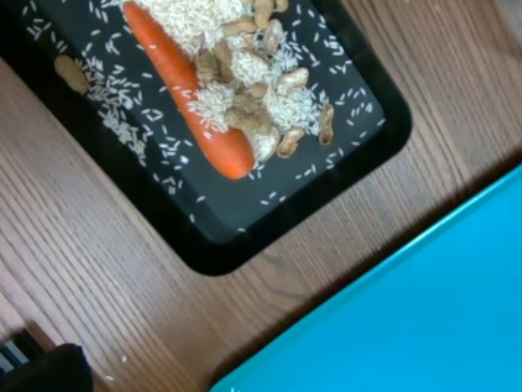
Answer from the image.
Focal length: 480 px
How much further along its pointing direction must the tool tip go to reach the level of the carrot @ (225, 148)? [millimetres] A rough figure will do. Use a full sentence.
Projected onto the approach axis, the distance from the fingertips to the carrot @ (225, 148) comes to 236 mm.

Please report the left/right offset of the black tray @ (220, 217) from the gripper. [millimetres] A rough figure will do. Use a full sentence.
Compared with the fingertips, the black tray @ (220, 217) sits off to the side by 74 mm to the left.

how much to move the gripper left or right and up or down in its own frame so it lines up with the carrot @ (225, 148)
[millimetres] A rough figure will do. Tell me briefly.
Shift 62 mm to the left and 37 mm down.

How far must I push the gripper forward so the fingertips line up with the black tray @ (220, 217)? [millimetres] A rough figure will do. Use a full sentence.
The forward distance from the fingertips along the approach axis to the black tray @ (220, 217) is 250 mm.

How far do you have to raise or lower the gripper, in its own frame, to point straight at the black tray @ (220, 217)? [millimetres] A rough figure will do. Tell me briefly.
It's 97 mm down.

